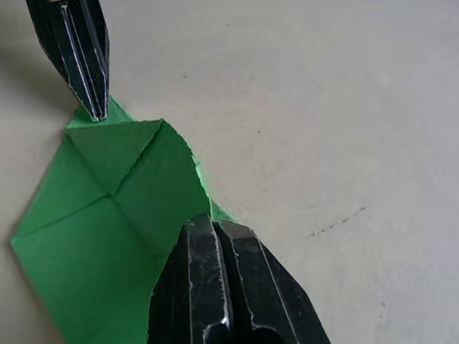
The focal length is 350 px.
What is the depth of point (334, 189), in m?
0.152
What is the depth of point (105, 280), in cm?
12.4
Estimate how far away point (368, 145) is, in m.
0.170
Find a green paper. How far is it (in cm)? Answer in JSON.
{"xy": [94, 239], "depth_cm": 13.3}
